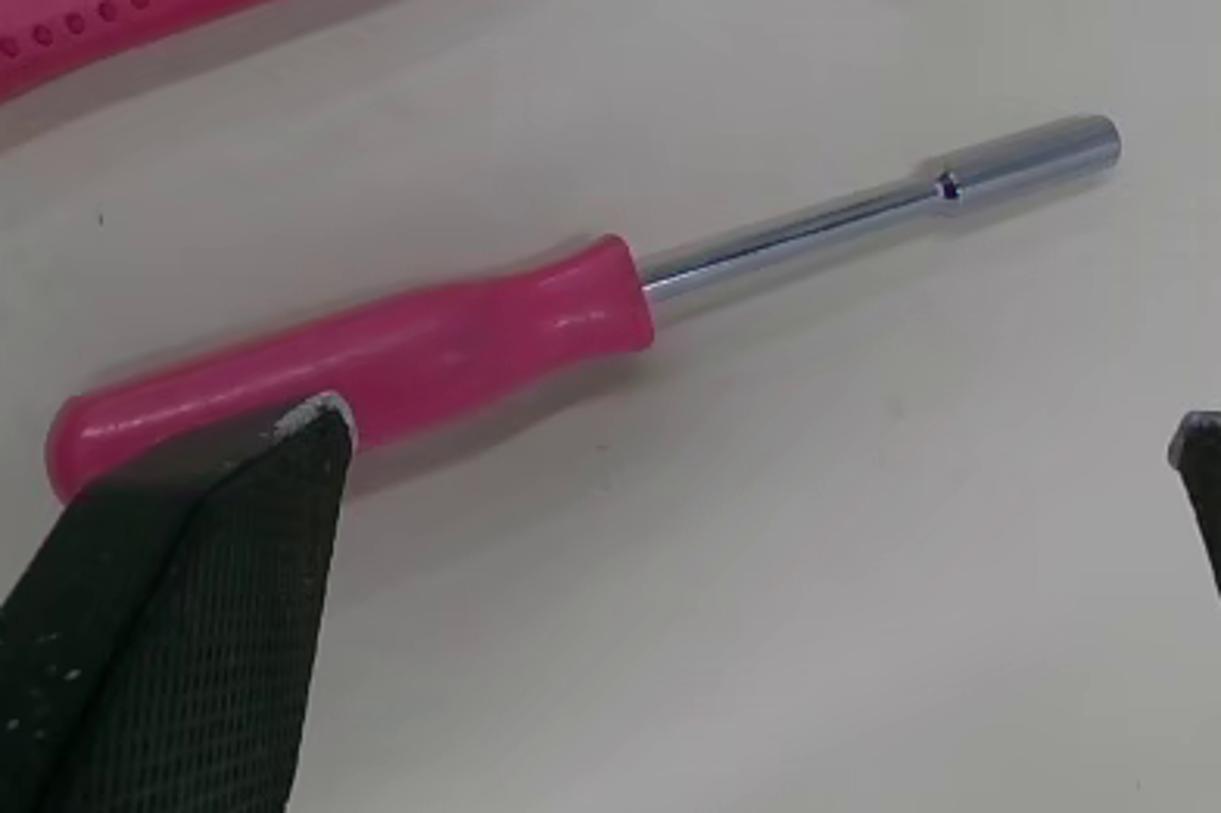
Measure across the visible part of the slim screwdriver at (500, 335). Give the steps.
True size ≈ 17.0 cm
Edge pixels: (51, 478), (1120, 139)
Size in pixels = √((1120 − 51)² + (478 − 139)²) = 1121 px
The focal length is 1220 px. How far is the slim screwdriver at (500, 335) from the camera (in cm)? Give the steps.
Depth = focal length × true size / size in pixels = 1220 × 17.0 / 1121 = 18.5 cm
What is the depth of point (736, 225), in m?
0.196
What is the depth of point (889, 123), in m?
0.200
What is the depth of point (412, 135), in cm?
18.6
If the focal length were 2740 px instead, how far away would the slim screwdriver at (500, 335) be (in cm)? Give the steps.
Depth = focal length × true size / size in pixels = 2740 × 17.0 / 1121 = 41.6 cm
